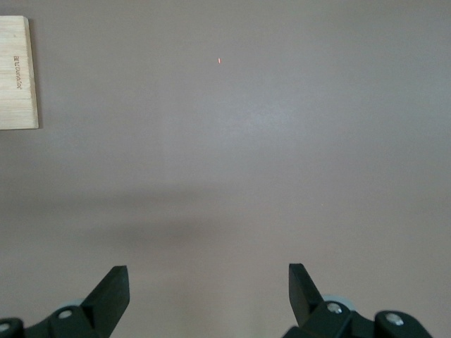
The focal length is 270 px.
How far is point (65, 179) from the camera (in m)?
0.624
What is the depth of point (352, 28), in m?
0.613
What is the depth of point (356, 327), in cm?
9.9
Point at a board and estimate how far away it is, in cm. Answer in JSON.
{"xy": [17, 91], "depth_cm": 59.2}
